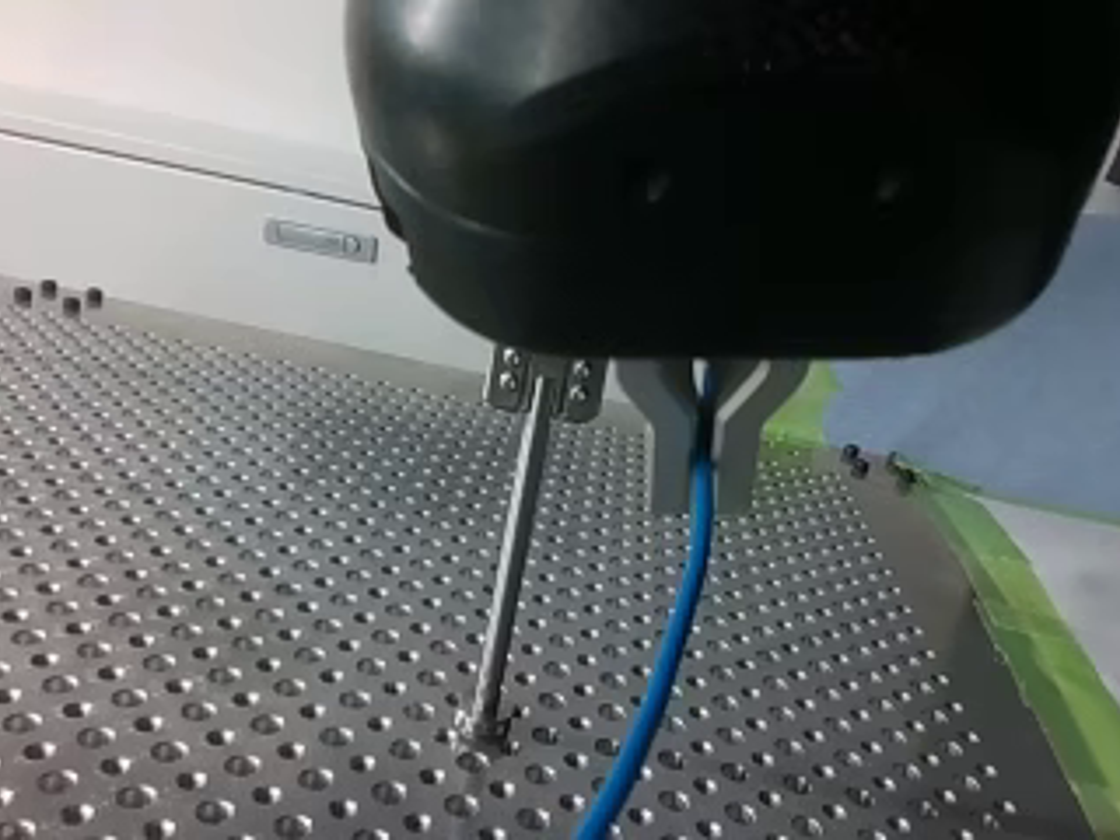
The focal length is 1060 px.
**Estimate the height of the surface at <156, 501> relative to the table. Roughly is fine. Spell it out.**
zero centimetres

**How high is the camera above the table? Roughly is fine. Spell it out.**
nineteen centimetres

